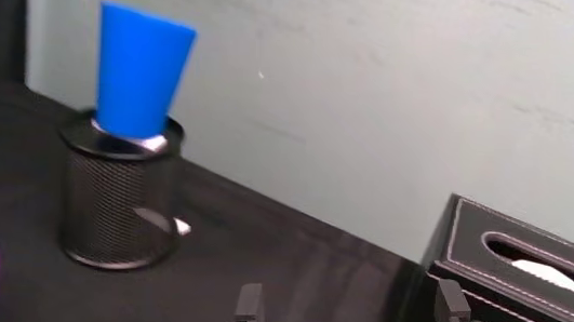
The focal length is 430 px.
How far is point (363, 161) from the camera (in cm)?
73.8
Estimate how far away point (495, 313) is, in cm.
26.5
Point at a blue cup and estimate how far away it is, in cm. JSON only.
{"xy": [144, 48], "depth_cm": 26.6}
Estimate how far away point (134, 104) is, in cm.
28.0
